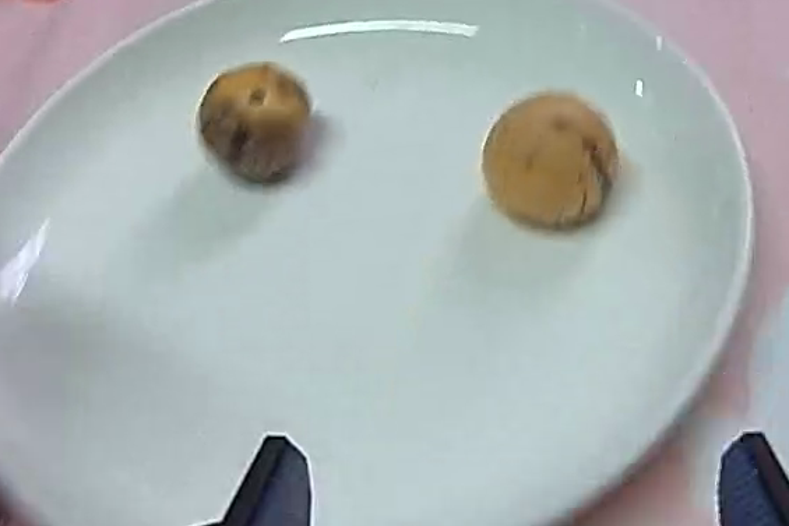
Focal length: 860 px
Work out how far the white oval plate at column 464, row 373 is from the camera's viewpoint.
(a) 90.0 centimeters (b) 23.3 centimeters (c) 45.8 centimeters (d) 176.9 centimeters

(b)

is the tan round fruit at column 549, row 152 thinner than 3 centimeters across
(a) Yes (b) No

(b)

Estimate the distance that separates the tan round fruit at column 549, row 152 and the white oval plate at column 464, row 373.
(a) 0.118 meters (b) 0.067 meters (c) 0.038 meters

(b)

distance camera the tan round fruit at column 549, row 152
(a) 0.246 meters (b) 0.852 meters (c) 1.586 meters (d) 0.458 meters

(a)

